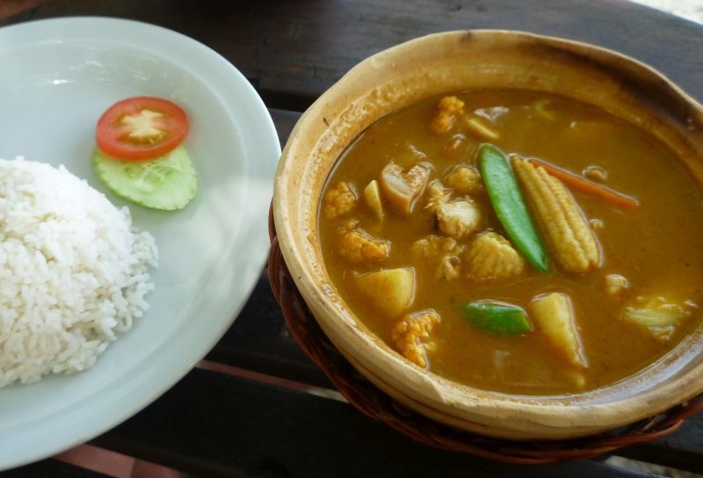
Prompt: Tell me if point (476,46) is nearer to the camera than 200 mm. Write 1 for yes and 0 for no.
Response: 0

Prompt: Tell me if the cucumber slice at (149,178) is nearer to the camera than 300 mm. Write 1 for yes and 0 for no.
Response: 0

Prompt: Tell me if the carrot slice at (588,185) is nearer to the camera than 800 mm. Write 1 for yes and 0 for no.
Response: 1

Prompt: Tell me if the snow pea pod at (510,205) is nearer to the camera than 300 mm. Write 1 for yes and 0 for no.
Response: 0

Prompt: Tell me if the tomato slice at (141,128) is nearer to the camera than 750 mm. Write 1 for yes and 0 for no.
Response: 1

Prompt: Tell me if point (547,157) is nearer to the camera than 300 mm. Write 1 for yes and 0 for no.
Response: 0

